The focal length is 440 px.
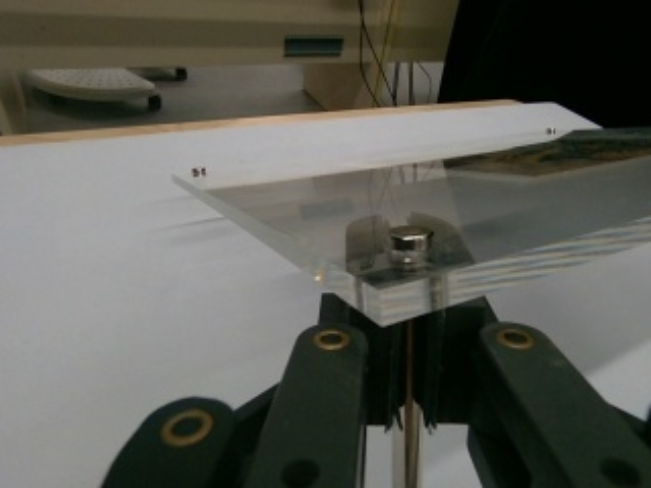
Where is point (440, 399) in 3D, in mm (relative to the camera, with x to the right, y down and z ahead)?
(21, 28, 79)

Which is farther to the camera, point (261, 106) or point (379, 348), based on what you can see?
point (261, 106)

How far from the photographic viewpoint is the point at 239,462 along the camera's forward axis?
60mm

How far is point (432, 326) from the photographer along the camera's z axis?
0.254ft

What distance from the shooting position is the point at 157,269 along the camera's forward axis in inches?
10.28

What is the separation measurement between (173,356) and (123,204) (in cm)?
13.3

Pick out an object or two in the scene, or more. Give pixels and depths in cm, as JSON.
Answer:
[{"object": "small silver magnet", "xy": [409, 242], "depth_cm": 8.6}]

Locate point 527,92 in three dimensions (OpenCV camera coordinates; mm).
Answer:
(562, -421, 1188)

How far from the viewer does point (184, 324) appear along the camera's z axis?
234 mm

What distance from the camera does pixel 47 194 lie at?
0.302 m

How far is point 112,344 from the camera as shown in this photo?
21.9 centimetres

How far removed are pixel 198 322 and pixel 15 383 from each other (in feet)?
0.262

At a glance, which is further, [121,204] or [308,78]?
[308,78]

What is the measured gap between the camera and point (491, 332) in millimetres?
74

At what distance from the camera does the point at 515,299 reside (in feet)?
0.891

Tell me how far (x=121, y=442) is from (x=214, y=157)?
234mm

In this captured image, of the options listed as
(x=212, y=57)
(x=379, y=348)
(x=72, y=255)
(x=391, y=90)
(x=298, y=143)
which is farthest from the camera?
(x=391, y=90)

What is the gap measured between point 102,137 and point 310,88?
1.823m
